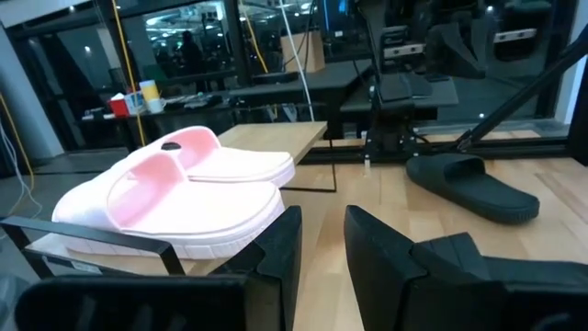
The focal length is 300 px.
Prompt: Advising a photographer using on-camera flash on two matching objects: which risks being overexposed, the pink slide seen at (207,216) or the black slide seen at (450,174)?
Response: the pink slide

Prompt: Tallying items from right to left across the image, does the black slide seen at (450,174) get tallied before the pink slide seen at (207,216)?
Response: yes

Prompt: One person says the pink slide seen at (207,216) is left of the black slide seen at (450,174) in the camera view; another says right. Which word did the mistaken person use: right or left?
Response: right

